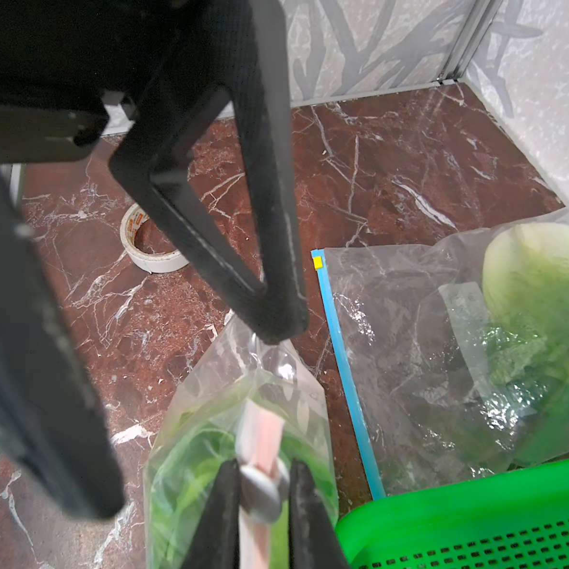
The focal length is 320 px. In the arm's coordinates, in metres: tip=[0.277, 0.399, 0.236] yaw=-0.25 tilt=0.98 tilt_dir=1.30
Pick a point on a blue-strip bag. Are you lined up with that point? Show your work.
Blue-strip bag: at (409, 349)
Spot straight below the gripper: (251, 483)
Gap right in the picture ≈ 0.165 m
Gap up in the picture ≈ 0.118 m
Picture right, in the arm's axes = (cos(yaw), sin(yaw)) = (cos(-0.25), sin(-0.25)) = (0.969, -0.247)
Picture up, in the arm's axes = (-sin(yaw), cos(yaw)) = (0.247, 0.969)
Move = gap right × picture right + gap up × picture up = 0.165 × (0.969, -0.247) + 0.118 × (0.247, 0.969) = (0.189, 0.074) m
Target = tip + move = (0.277, 0.399) + (0.189, 0.074) = (0.466, 0.473) m
Distance to move = √(0.189² + 0.074²) = 0.203 m
Lined up (within 0.02 m)? 0.203 ≥ 0.02, so no
